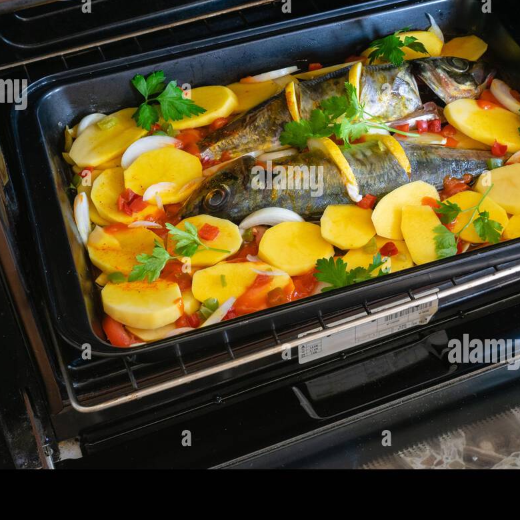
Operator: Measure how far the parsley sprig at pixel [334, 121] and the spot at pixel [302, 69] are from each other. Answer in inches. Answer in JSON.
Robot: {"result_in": 3.0}
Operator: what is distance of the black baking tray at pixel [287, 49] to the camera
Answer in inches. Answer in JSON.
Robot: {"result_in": 35.6}
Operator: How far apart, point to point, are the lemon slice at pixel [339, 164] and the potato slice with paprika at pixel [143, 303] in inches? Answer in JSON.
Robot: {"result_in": 6.6}
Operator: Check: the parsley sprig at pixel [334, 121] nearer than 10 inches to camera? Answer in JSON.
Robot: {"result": false}
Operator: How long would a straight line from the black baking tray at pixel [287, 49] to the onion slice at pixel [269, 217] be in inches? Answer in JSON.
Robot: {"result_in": 6.2}
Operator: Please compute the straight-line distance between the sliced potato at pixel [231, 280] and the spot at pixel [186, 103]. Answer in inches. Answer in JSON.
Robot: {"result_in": 6.0}
